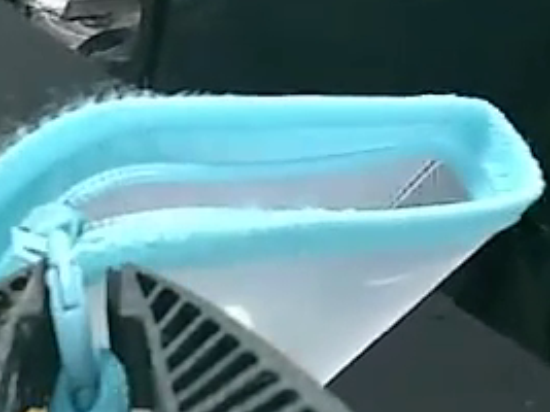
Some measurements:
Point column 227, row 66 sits 0.869 m from the camera.
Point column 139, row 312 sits 0.118 m from the camera.
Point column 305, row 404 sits 0.100 m from the camera.
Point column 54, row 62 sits 0.584 m from the camera.
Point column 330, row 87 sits 0.813 m from the camera.
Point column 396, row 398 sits 0.437 m from the camera.
